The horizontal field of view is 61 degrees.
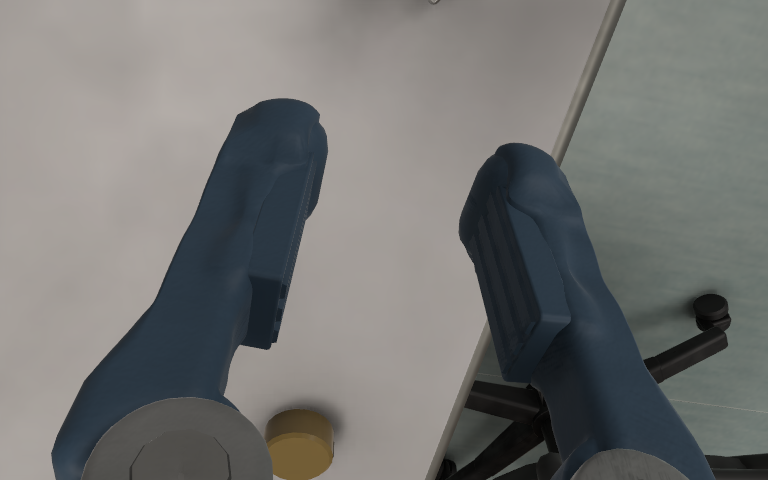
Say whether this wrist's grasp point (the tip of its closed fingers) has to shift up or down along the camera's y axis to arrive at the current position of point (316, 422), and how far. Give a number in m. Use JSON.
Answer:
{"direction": "down", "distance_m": 0.076}

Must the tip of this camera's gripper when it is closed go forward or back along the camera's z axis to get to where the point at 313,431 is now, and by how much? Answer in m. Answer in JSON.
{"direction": "forward", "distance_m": 0.102}

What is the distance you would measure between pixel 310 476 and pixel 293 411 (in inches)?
0.97

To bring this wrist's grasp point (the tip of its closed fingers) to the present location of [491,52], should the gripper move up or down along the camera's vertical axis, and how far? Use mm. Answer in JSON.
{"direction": "up", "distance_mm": 36}

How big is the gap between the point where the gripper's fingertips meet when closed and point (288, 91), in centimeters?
6.1

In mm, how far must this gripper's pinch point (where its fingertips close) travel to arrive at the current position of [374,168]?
62

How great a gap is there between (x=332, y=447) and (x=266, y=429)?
24 mm

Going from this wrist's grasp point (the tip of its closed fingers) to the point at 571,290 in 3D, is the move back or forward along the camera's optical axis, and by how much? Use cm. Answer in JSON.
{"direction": "back", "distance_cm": 2.6}

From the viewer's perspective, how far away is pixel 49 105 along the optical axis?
0.169 m

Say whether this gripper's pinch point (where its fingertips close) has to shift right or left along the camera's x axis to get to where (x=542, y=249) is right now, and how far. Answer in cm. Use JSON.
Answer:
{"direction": "right", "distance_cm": 2.3}

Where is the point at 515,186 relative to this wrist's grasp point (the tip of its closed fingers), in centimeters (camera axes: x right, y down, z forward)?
(2.0, 0.3, -1.2)

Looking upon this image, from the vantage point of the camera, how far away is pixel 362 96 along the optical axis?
17.2 centimetres

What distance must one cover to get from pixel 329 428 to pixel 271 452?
22 millimetres

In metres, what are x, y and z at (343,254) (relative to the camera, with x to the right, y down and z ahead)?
(-0.012, 0.004, 0.198)

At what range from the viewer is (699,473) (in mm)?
79

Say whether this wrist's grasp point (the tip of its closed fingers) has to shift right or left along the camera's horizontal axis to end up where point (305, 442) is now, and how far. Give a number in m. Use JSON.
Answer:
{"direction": "left", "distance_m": 0.029}

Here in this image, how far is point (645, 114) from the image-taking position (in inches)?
38.78

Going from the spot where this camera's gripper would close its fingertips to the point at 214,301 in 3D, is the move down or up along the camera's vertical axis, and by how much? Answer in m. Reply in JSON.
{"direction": "down", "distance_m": 0.020}

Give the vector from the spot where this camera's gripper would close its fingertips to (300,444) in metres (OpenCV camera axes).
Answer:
(-0.031, 0.082, 0.101)

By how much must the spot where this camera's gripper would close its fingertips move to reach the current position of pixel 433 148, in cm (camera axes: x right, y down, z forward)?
(1.1, -1.3, 5.8)
